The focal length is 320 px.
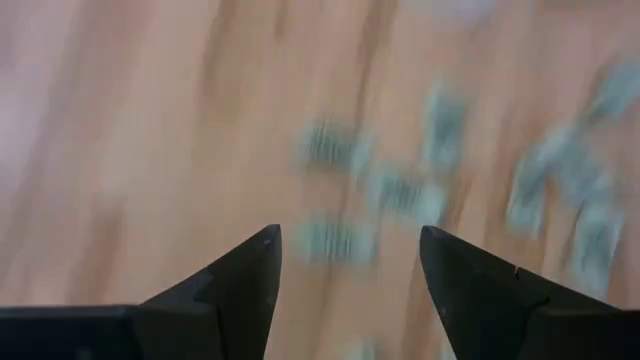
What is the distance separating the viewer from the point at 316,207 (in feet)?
0.707

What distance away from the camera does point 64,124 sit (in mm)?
216

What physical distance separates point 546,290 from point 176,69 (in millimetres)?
236

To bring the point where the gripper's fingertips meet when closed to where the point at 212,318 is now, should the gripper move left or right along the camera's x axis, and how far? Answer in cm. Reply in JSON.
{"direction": "left", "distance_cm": 2.9}

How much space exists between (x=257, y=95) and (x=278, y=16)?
5.9 centimetres

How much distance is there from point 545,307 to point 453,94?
0.638 feet

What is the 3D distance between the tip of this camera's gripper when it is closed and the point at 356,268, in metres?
0.110

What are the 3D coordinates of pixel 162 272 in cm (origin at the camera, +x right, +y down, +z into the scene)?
(-10.4, 5.8, 20.9)

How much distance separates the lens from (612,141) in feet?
0.735

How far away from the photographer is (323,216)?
8.45 inches

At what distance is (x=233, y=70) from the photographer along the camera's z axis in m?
0.222

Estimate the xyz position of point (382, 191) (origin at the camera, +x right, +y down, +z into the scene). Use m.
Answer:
(0.040, 0.005, 0.216)

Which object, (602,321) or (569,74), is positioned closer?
(602,321)

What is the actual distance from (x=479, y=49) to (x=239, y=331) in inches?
9.50

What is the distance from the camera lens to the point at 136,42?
0.728 ft

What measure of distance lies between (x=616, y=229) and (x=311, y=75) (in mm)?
232

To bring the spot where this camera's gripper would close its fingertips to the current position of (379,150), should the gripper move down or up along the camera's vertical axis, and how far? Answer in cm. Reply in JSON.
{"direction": "up", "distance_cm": 4.2}

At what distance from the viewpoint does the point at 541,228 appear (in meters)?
0.218

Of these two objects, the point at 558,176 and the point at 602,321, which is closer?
the point at 602,321

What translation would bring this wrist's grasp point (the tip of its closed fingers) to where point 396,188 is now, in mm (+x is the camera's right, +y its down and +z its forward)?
(39, -16, 107)

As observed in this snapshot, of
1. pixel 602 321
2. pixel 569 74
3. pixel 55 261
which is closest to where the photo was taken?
pixel 602 321

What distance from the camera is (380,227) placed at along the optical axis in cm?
21.5

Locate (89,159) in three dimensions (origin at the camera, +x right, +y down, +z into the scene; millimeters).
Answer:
(-156, -16, 214)

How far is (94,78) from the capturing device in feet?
0.718

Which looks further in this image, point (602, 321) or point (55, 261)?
point (55, 261)

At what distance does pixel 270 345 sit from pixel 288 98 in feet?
0.534

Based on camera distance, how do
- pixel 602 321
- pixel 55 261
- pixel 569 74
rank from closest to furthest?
pixel 602 321 → pixel 55 261 → pixel 569 74
